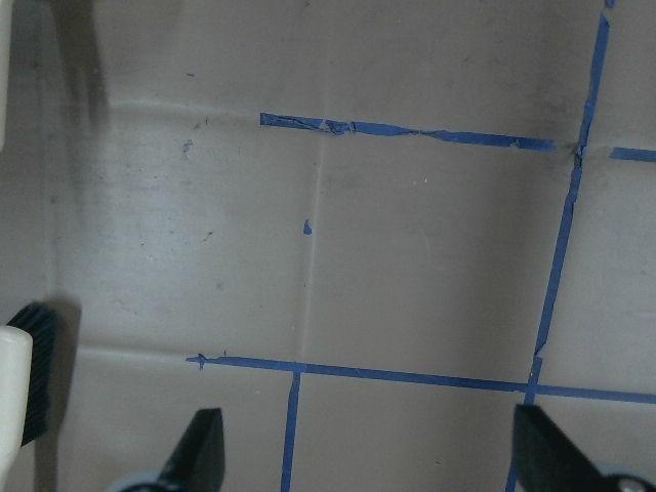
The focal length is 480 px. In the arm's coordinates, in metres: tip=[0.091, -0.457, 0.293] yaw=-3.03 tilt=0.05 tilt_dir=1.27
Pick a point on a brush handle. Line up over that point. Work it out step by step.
Brush handle: at (14, 340)
Going straight down, the gripper lands at: (349, 258)
Error right in the picture ≈ -0.300 m
Error up in the picture ≈ -0.059 m
Picture right, in the arm's axes = (cos(yaw), sin(yaw)) = (cos(-3.03), sin(-3.03)) = (-0.994, -0.111)
Picture up, in the arm's axes = (-sin(yaw), cos(yaw)) = (0.111, -0.994)
Move = error right × picture right + error up × picture up = -0.300 × (-0.994, -0.111) + (-0.059) × (0.111, -0.994) = (0.292, 0.092) m
Goal = tip + move = (0.091, -0.457) + (0.292, 0.092) = (0.383, -0.365) m
Length of the move = √(0.292² + 0.092²) = 0.306 m
Lined up before moving (within 0.02 m)? 0.306 ≥ 0.02, so no
